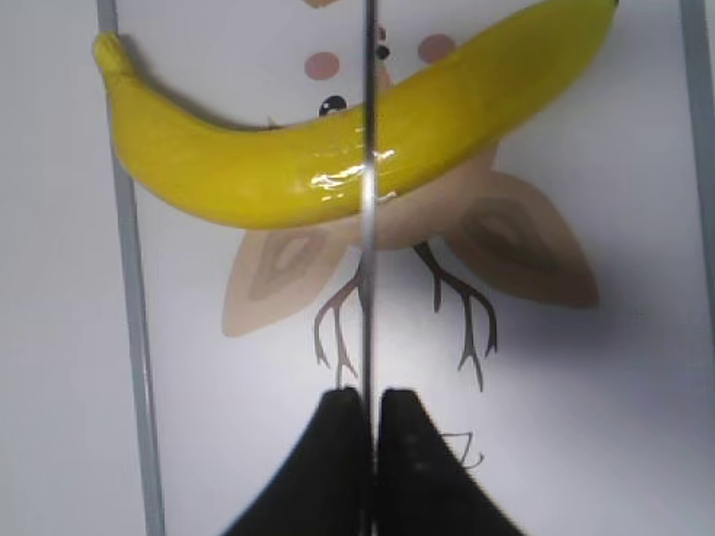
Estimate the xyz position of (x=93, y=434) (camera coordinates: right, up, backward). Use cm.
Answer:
(-10.9, -6.9, -29.8)

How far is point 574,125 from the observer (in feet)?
0.836

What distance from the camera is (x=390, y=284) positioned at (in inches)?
10.55

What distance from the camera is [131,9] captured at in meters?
0.280

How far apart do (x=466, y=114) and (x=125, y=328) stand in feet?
0.529

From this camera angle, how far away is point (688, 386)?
0.254 m

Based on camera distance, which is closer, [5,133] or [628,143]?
[628,143]

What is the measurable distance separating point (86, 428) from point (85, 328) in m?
0.042

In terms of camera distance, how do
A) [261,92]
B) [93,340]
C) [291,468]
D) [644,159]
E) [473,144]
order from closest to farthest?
[291,468] < [473,144] < [644,159] < [261,92] < [93,340]

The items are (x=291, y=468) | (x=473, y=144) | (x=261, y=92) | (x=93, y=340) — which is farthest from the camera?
(x=93, y=340)

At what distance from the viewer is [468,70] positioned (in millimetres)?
230

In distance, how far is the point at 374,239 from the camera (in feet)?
0.874

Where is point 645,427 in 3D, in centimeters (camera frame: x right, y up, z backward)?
(10.2, -5.7, -25.7)

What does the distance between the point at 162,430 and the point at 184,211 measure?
0.091 meters

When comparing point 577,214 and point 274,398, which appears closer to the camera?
point 577,214

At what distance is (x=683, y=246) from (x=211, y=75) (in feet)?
0.605

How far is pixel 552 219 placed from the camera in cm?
25.8

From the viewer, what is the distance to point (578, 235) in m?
0.257

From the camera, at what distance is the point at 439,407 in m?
0.268

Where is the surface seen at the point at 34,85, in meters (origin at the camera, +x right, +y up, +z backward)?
(-0.132, 0.075, -0.293)

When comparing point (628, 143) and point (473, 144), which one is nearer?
point (473, 144)

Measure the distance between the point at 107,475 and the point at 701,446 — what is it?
22.9 cm

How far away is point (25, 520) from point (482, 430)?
0.195m
